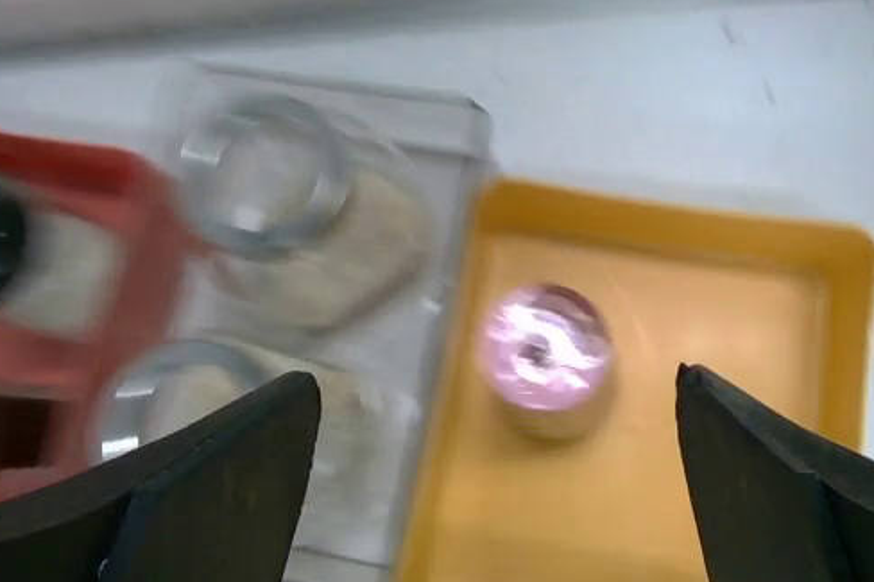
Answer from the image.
Operator: distance gripper fingertips→the orange tray at pixel x=661, y=520?
Robot: 8.8 inches.
Operator: Give the straight-line distance between the pink-capped bottle at pixel x=548, y=355 and the tool tip.
Robot: 4.2 inches.
